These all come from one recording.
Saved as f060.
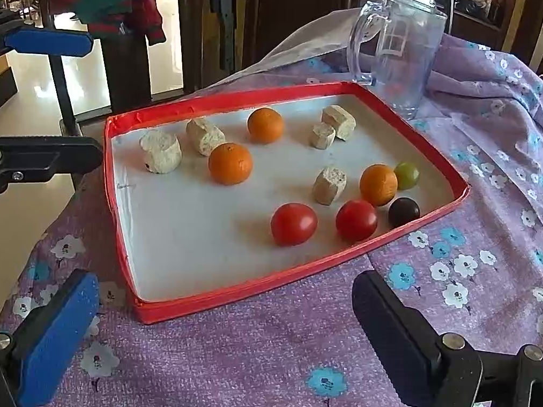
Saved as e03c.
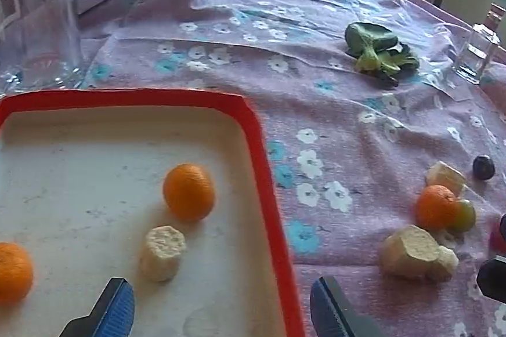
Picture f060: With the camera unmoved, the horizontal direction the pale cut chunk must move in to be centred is right.
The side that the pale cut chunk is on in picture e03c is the left.
